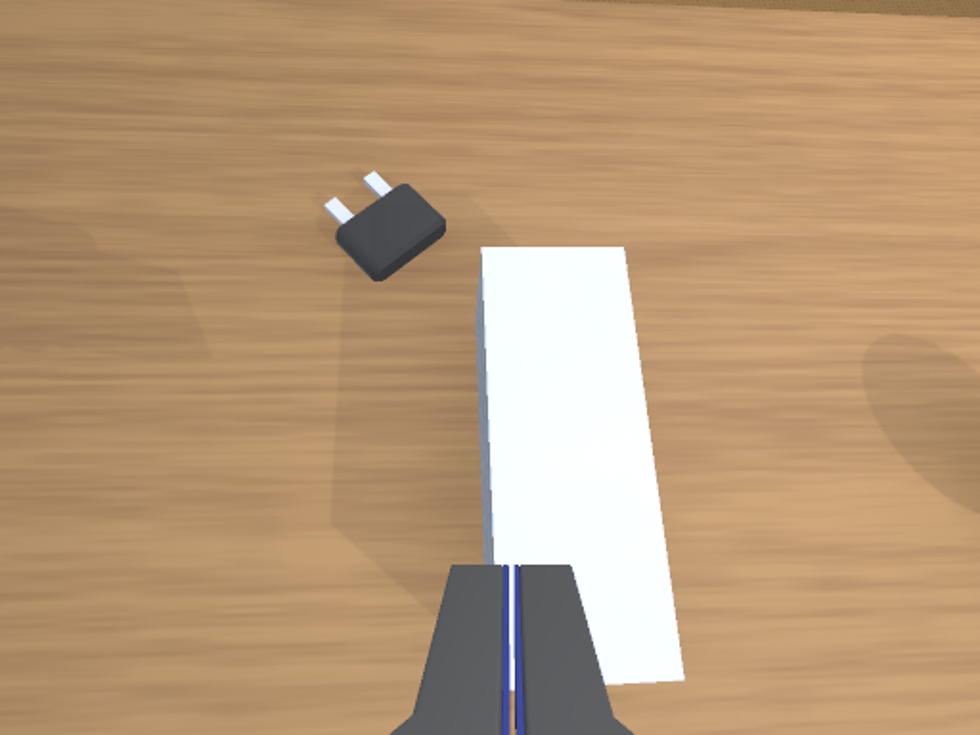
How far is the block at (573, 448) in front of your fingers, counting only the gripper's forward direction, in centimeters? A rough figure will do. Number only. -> 7
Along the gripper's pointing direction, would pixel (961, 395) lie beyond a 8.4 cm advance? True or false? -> true
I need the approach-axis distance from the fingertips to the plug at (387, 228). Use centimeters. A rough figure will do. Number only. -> 16
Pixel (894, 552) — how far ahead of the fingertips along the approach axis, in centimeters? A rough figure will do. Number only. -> 11
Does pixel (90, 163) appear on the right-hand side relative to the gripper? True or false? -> false
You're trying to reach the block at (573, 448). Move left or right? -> right
